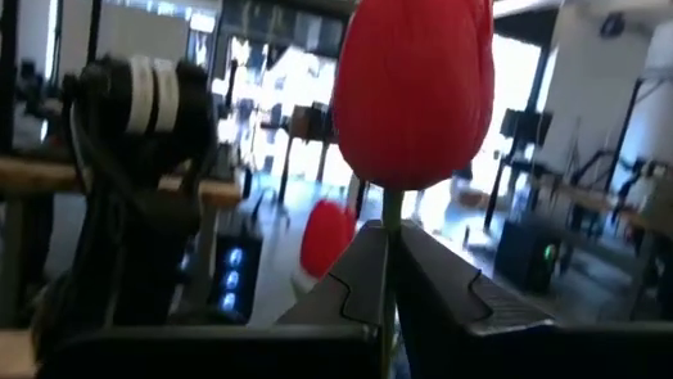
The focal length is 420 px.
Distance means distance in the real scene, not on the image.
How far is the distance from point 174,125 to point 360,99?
0.781 ft

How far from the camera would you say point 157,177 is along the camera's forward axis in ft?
1.018

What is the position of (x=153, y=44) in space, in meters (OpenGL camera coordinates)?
(-1.536, 1.222, -3.519)

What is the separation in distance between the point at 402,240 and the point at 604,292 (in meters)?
3.818

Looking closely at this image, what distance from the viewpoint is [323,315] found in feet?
0.202

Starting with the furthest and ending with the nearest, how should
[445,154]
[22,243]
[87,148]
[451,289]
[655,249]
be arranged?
[655,249] > [22,243] > [87,148] > [445,154] > [451,289]

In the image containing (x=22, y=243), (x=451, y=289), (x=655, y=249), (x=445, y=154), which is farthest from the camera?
(x=655, y=249)

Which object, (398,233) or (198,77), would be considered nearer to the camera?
(398,233)

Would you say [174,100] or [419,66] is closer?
[419,66]

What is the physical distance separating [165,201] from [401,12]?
238 mm

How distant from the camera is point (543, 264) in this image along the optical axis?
321.0 centimetres

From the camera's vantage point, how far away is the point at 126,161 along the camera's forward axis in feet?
0.965

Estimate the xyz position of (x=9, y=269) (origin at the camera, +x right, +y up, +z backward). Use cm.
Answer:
(-102.1, -24.8, -136.0)

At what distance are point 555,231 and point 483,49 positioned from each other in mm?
3536

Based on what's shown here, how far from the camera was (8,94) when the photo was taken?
1.357m

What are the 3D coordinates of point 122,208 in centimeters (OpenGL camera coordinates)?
(-13.9, -1.2, -27.9)

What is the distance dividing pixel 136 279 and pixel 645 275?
3.176m

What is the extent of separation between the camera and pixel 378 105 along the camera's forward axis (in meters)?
0.092

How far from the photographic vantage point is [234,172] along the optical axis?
5.495 ft

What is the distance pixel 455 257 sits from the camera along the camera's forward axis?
0.082 meters

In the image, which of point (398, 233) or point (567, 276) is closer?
point (398, 233)

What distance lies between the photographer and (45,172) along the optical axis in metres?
1.301
